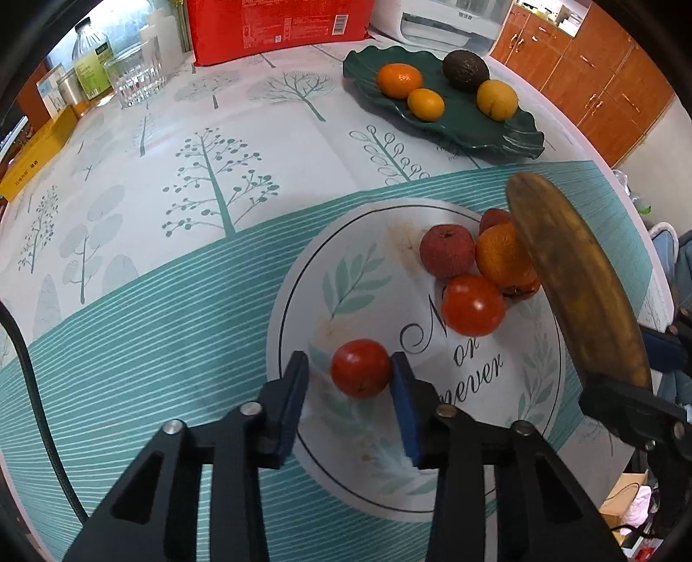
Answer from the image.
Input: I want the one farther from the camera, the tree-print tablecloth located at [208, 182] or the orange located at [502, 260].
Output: tree-print tablecloth
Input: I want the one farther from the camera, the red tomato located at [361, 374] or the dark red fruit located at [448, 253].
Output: dark red fruit
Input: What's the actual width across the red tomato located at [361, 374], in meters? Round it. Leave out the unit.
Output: 0.03
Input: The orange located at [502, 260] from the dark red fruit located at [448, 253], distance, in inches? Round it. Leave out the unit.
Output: 1
